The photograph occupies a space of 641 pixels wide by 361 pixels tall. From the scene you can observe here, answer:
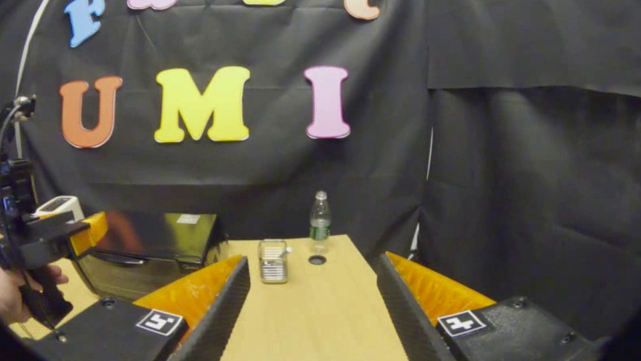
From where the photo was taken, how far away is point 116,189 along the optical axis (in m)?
0.741

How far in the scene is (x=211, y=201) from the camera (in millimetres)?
892

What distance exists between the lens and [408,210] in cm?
110.3

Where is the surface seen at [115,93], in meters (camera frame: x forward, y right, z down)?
(0.659, -0.752, -0.342)

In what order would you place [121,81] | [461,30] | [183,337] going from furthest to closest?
[461,30], [121,81], [183,337]

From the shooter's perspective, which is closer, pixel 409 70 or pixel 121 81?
pixel 121 81

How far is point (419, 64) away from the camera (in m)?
0.959

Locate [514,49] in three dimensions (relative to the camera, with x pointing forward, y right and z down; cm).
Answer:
(55.7, 66.5, -47.4)

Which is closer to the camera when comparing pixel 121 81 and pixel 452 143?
pixel 121 81

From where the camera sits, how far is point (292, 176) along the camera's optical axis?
0.951 m

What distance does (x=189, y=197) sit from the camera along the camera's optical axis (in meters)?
0.866

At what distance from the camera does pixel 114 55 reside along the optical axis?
0.603m

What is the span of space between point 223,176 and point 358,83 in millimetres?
646

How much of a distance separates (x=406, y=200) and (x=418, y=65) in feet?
2.226

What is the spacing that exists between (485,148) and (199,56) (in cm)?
110.6

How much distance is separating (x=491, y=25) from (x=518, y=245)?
0.881 metres

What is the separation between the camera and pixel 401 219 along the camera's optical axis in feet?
3.645

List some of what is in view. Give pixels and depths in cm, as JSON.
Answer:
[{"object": "booth desk", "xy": [320, 314], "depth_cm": 50.9}]
